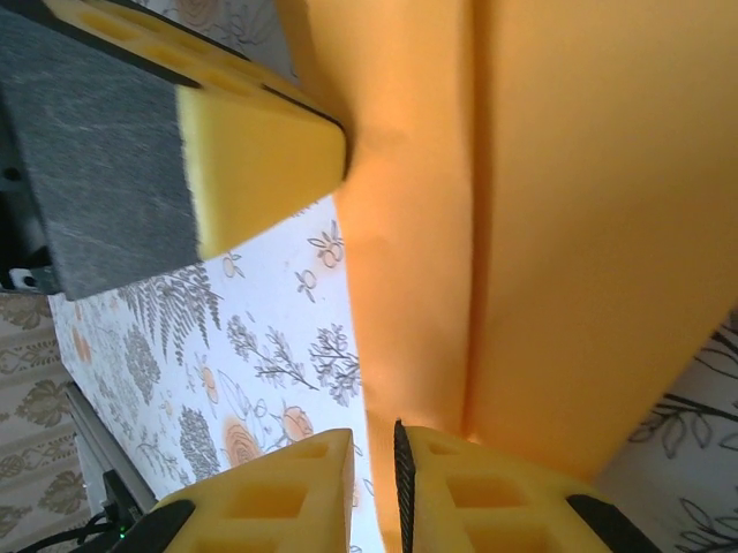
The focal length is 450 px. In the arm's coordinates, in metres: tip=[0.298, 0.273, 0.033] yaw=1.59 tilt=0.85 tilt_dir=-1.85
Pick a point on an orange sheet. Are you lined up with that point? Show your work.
Orange sheet: at (570, 126)
Spot straight below the gripper: (428, 419)
Offset right in the image ≈ 0.027 m
Offset up in the image ≈ 0.062 m
Image right, in the arm's axes = (cos(yaw), sin(yaw)) = (cos(1.59), sin(1.59)) = (-0.019, 1.000)
Image up, in the arm's axes = (-sin(yaw), cos(yaw)) = (-1.000, -0.019)
Move = offset right · image right + offset up · image up = 0.027 · (-0.019, 1.000) + 0.062 · (-1.000, -0.019) = (-0.063, 0.026) m
Goal = tip + move = (0.298, 0.273) + (-0.063, 0.026) = (0.235, 0.299) m
Length of the move = √((-0.063)² + 0.026²) = 0.068 m
Lined up (within 0.02 m)? 0.068 ≥ 0.02, so no
